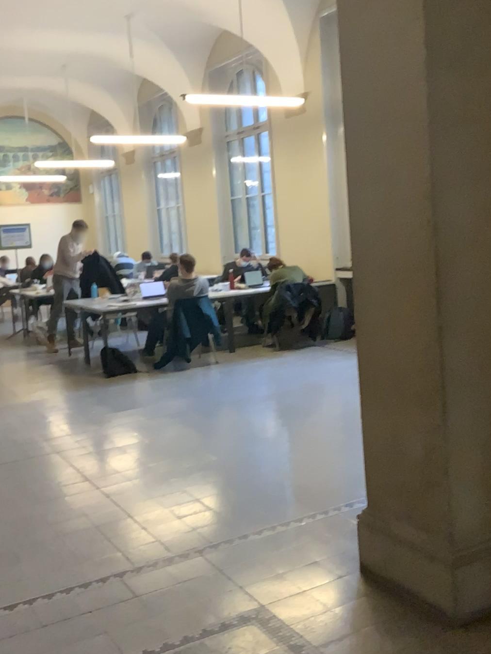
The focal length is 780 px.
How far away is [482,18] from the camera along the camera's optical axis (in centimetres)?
278

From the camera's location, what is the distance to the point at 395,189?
9.80 feet

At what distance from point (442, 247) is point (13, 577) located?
2.38 meters

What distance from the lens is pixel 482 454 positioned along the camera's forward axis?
3.01m

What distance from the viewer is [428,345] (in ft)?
9.94

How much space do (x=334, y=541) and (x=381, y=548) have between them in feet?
1.46

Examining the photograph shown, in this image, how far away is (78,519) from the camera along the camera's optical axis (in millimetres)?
4182

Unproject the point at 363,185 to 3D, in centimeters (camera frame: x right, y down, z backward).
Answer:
(47, -57, -309)

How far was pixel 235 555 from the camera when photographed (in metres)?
3.62

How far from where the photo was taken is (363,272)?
127 inches

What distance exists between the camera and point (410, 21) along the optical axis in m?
2.79

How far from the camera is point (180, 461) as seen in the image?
16.5ft

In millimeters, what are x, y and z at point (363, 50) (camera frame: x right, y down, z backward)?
(473, -1115, -3054)

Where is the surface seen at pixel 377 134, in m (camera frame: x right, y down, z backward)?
(0.52, -0.76, -2.99)
